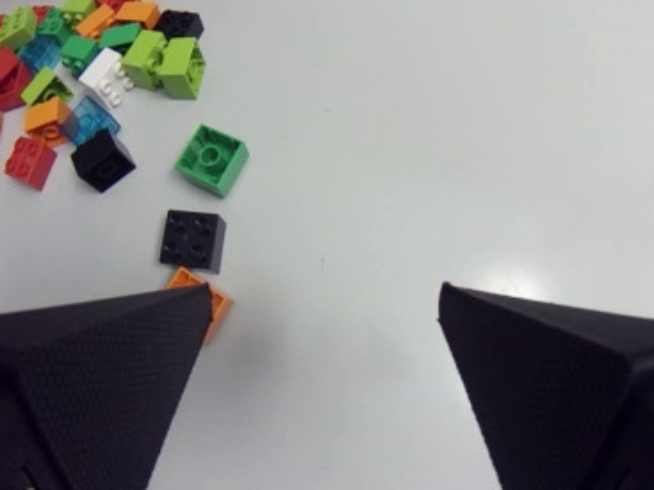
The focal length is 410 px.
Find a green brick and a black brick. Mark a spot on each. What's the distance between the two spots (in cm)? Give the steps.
Green brick: at (212, 159), depth ≈ 24.0 cm
Black brick: at (191, 239), depth ≈ 21.5 cm
Difference in the image plane ≈ 4.7 cm
Depth difference = 24.0 - 21.5 = 2.5 cm
Total distance = √(difference in the image plane² + depth difference²) = √(4.7² + 2.5²) = 5.3 cm
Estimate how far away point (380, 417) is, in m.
0.199
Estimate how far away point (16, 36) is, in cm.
25.2
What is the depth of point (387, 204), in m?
0.241
